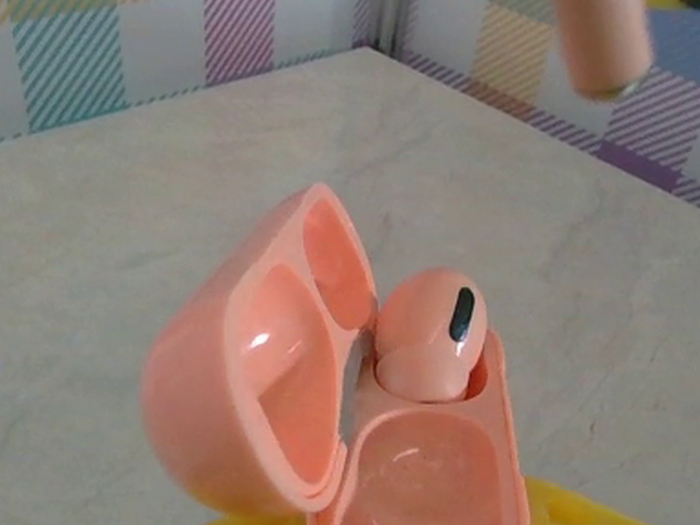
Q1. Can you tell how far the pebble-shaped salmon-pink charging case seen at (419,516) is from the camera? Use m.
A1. 0.069 meters

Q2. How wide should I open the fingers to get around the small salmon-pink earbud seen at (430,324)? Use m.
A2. 0.015 meters

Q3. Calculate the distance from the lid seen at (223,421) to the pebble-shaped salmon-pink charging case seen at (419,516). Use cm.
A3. 2.4 centimeters

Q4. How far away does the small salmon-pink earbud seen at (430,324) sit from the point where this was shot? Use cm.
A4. 9.1 centimeters

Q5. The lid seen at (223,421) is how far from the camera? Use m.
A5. 0.056 meters

